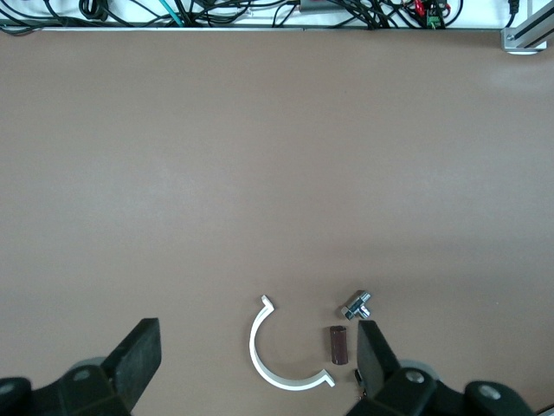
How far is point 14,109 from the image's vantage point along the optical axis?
601 millimetres

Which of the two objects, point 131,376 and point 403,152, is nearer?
point 131,376

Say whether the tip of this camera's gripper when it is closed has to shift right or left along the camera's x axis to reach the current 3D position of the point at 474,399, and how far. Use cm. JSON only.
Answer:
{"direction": "right", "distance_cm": 6.5}

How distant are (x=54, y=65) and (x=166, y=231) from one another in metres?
0.364

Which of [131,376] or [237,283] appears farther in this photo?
[237,283]

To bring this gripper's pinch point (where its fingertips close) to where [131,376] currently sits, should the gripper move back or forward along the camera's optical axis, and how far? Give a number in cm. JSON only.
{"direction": "back", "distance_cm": 4.3}

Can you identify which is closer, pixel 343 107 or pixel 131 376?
pixel 131 376

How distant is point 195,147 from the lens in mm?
610

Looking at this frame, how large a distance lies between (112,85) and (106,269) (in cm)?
33.3

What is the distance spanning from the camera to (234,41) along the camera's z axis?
615mm

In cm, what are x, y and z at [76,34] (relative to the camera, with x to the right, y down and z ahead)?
(-37.0, -32.3, 60.6)

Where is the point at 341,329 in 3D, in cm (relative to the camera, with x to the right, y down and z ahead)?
(11.0, 21.0, 59.5)

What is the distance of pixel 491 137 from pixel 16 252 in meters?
0.899

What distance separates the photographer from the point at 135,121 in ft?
1.991

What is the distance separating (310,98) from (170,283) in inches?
16.65

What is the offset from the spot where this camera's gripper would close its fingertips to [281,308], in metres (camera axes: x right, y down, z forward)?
(0.014, 0.113, 0.446)

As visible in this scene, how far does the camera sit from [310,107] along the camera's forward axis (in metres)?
0.618

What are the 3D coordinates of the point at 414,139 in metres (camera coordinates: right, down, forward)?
(0.251, -0.134, 0.623)

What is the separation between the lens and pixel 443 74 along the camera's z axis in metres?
0.627

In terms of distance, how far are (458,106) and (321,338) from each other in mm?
502

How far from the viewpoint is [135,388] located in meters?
0.126

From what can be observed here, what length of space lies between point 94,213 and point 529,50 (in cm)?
86.3

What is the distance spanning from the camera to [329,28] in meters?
0.619

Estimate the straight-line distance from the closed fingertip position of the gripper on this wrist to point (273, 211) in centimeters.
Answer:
45.3

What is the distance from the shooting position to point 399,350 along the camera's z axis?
2.021 feet
